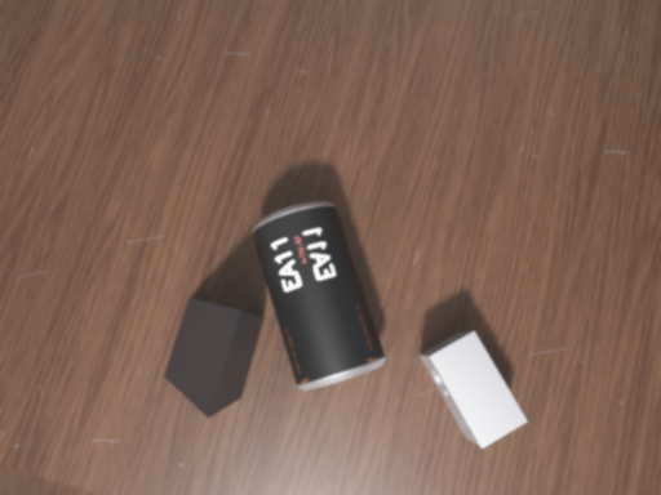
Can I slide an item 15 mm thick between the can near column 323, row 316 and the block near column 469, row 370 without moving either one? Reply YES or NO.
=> YES
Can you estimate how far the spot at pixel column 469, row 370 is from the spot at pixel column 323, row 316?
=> 108 mm
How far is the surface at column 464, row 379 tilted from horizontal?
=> 0°
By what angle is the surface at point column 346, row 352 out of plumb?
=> 78°
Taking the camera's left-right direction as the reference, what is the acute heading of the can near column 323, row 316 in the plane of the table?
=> 73°
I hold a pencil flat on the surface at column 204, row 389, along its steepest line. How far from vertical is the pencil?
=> 29°
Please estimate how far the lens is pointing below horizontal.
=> 80°
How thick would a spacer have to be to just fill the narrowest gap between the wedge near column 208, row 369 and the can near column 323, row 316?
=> 12 mm
